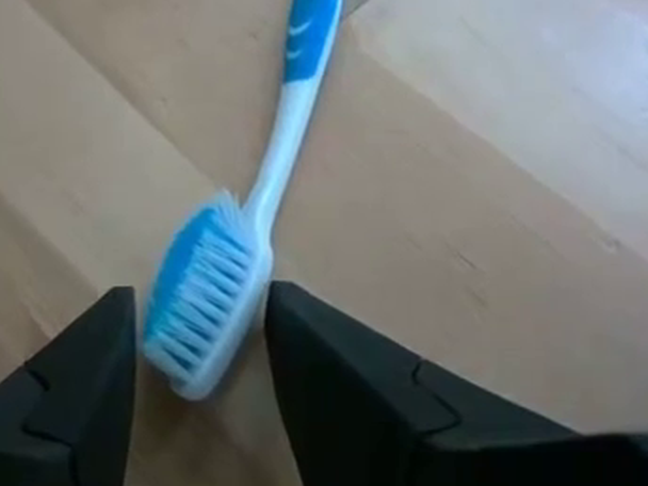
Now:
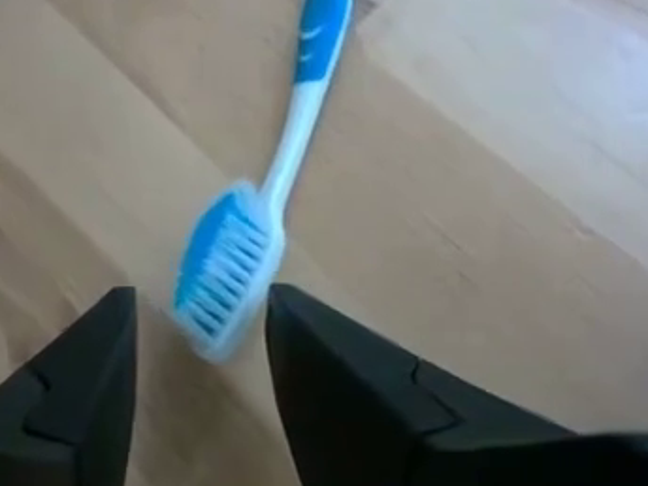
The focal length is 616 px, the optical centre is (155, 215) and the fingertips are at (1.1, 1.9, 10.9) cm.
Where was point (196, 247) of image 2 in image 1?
[170, 270]
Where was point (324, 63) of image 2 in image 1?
[315, 59]
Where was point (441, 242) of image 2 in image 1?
[449, 256]
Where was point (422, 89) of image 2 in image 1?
[424, 86]
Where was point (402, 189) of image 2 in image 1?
[403, 196]
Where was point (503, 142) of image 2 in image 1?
[516, 144]
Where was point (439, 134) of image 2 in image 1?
[444, 136]
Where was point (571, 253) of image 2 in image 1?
[594, 267]
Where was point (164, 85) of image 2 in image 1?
[142, 84]
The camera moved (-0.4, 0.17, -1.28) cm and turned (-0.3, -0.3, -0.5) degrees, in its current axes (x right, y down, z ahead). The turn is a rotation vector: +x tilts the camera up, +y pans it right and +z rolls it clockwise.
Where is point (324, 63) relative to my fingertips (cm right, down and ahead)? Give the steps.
Match in image 1: (315, 59)
Lens distortion: small
With the camera's turn undone = (315, 59) rotated by (0.3, 0.3, 0.5) degrees = (320, 57)
Shift in y = 57 - 63 = -6 px, too small to triangulate
Estimated depth ~ 14.2 cm
Right of the camera = (x - centre x) * depth / focal length = (324 - 155) * 14.2 / 616 = 3.9 cm
Down from the camera = (y - centre y) * depth / focal length = (63 - 215) * 14.2 / 616 = -3.5 cm
From the fingertips = (right, down, depth) - fingertips = (3.9, -3.5, 14.2) - (1.1, 1.9, 10.9) = (2.8, -5.4, 3.3) cm
Between the fingers? no
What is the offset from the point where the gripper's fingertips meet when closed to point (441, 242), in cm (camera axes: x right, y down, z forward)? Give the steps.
Match in image 1: (449, 256)
Lens distortion: small
With the camera's turn undone = (449, 256) rotated by (0.3, 0.3, 0.5) degrees = (453, 255)
Shift in y = 255 - 242 = 13 px
Pixels from centre = 255 - 215 = 40 px
Depth = (focal length * move down - pixels from centre * move ahead) / shift = (616 * 0.17 - 40 * (-1.28)) / 13 = (104.72 - (-51.2)) / 13 = 155.92 / 13 = 12.0 cm
Right of the camera = (x - centre x) * depth / focal length = (441 - 155) * 12.0 / 616 = 5.6 cm
Down from the camera = (y - centre y) * depth / focal length = (242 - 215) * 12.0 / 616 = 0.5 cm
From the fingertips = (right, down, depth) - fingertips = (5.6, 0.5, 12.0) - (1.1, 1.9, 10.9) = (4.5, -1.4, 1.1) cm
Between the fingers? maybe
